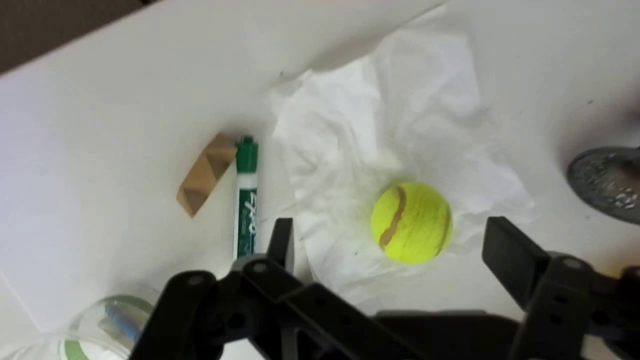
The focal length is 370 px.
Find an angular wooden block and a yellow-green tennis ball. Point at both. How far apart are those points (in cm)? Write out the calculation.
Angular wooden block: at (216, 156), depth: about 27.6 cm
Yellow-green tennis ball: at (412, 225), depth: about 26.0 cm
Offset across the image: about 15.2 cm
Depth offset = 27.6 - 26.0 = 1.6 cm
Straight-line distance = sqrt(offset across the image^2 + depth offset^2) = sqrt(15.2^2 + 1.6^2) = 15.3 cm
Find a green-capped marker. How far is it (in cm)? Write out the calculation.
Pixel: (247, 146)
Opposite edges: (244, 255), (247, 135)
Apparent size = sqrt((247 - 244)^2 + (255 - 135)^2) = 120 px
Actual size: about 9.4 cm
Depth = focal length * actual size / apparent size = 370 * 9.4 / 120 = 29.0 cm
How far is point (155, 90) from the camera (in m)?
0.278
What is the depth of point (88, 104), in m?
0.275
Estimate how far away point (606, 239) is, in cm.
34.7
